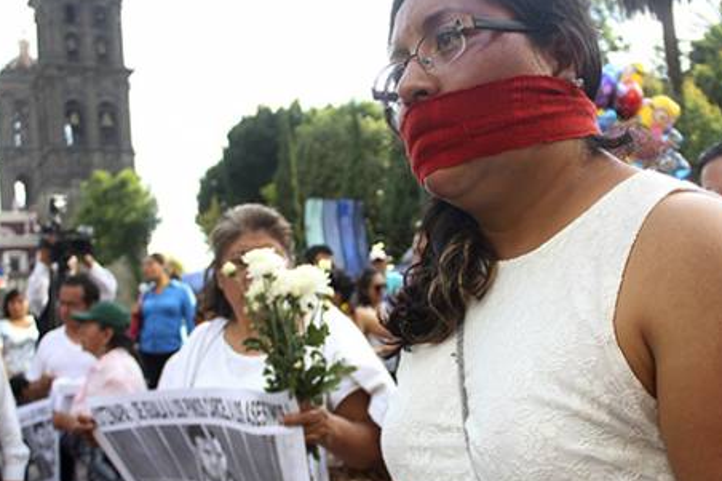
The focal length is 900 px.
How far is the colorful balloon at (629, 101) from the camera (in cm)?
413.7
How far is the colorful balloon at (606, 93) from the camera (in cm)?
405.5
